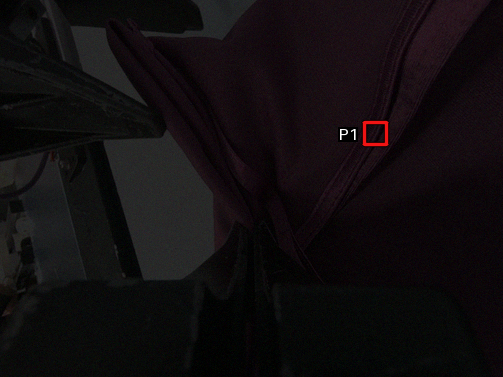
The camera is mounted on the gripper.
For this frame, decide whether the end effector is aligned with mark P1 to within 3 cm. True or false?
False.

